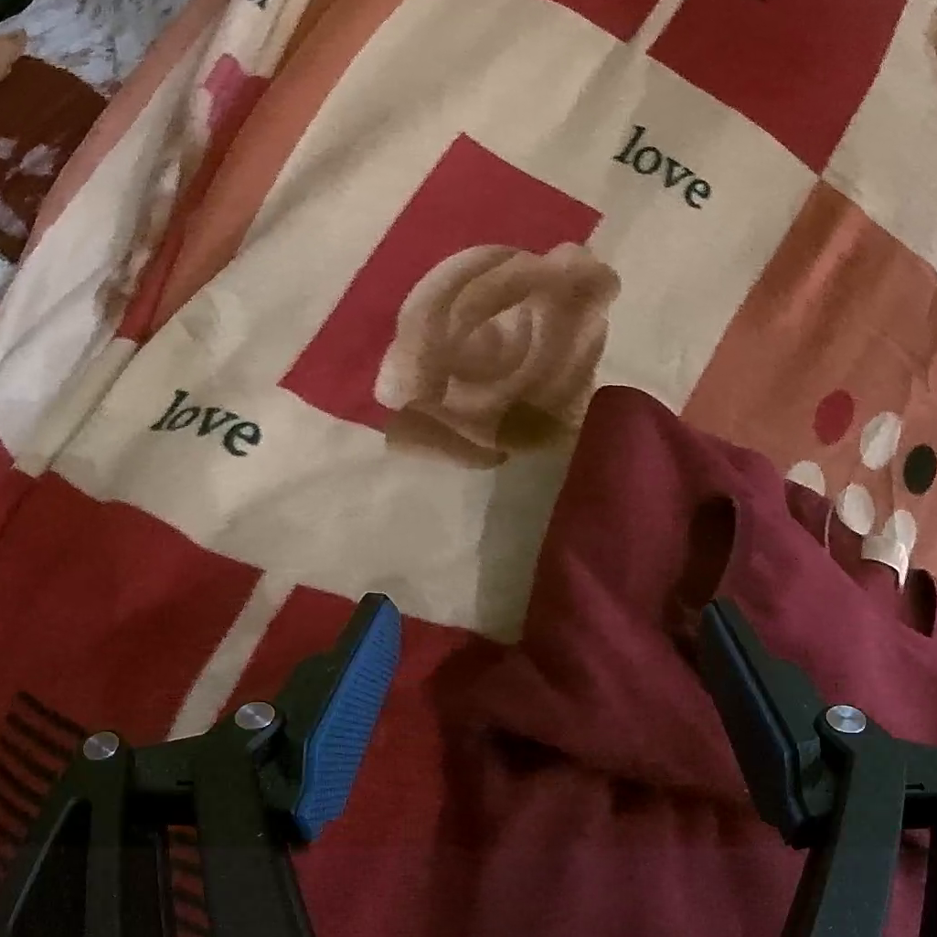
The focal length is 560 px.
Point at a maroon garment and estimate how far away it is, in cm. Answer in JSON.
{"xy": [646, 790], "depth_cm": 15.4}
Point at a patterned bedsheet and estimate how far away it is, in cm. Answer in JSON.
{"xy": [463, 177], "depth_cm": 25.0}
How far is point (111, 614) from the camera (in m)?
0.140
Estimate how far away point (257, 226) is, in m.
0.227
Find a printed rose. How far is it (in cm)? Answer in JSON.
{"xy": [500, 351], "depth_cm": 26.7}
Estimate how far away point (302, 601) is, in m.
0.173
